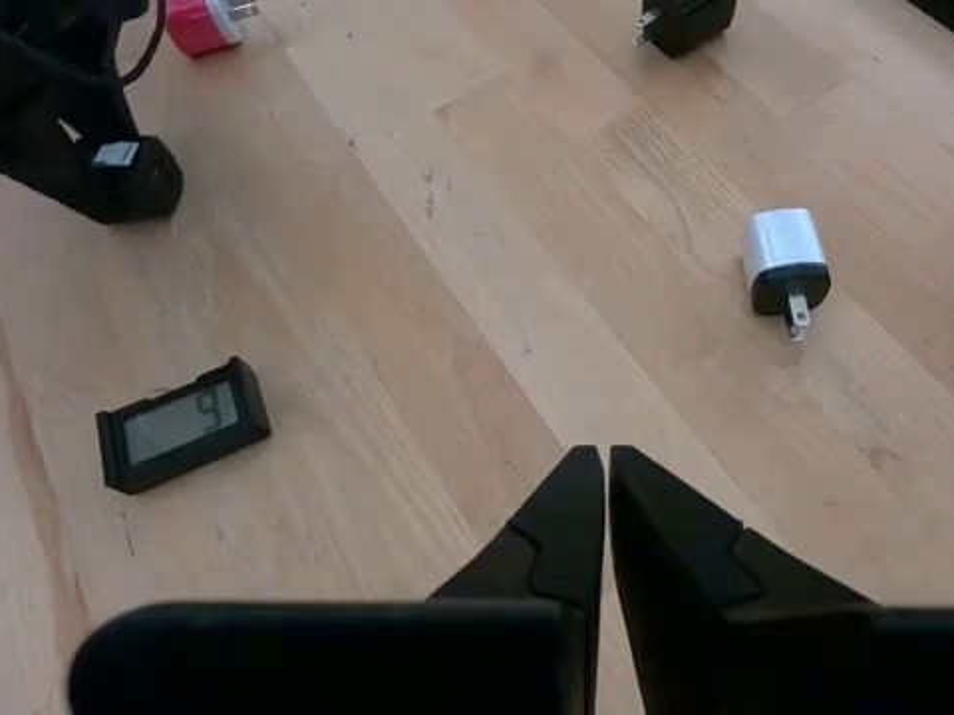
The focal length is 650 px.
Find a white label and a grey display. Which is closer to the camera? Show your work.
White label: at (114, 155), depth ≈ 30.6 cm
Grey display: at (199, 414), depth ≈ 26.5 cm
Compare the depths: 26.5 < 30.6
Answer: grey display
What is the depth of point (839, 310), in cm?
27.6
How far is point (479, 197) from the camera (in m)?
0.317
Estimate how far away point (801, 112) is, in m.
0.325
